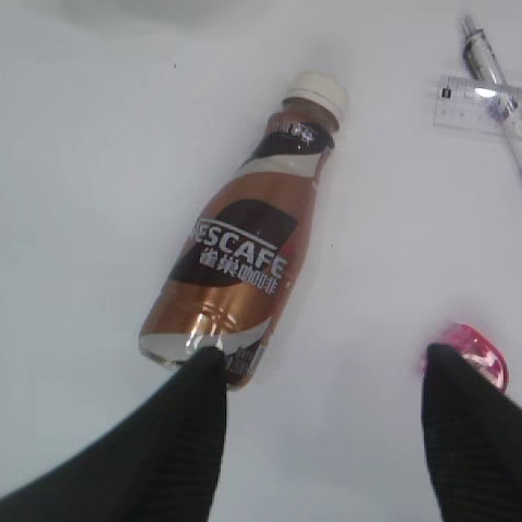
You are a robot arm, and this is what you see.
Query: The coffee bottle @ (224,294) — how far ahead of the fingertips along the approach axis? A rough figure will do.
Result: 4 inches
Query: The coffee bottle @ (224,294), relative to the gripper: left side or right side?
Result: left
